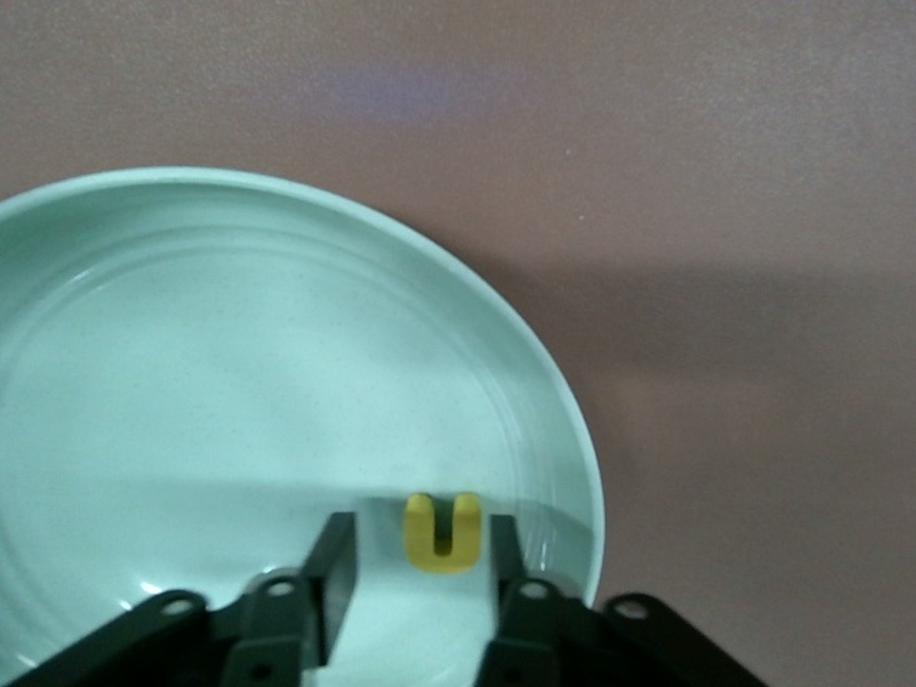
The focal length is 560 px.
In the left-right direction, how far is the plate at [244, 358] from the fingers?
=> Just about 5.0 centimetres to the left.
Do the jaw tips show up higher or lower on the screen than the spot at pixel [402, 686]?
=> In the photo, the jaw tips appear higher than the spot at pixel [402, 686].
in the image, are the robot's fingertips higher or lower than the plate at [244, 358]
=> The robot's fingertips are lower in the image.
